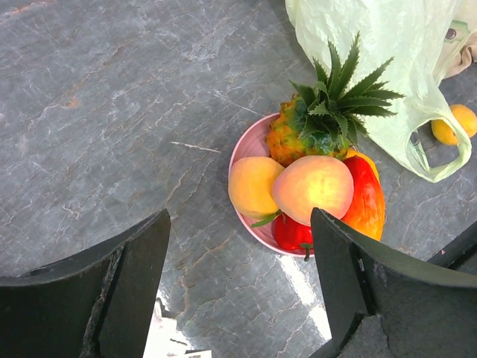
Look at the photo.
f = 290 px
Must the jaws be moved left so they line up with the round pink plate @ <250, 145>?
(A) Yes
(B) No
Answer: (B)
Advance the TCP 40 cm along its approach direction: would it remain short of the round pink plate?
(A) Yes
(B) No
Answer: (B)
In the left-right direction, how far is the red pepper @ <292, 235> from the fingers?
(A) right: 6.0 cm
(B) left: 6.0 cm
Answer: (A)
Please report the left/right offset of the plastic bag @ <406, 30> from the gripper.
(A) left: 22.7 cm
(B) right: 22.7 cm
Answer: (B)
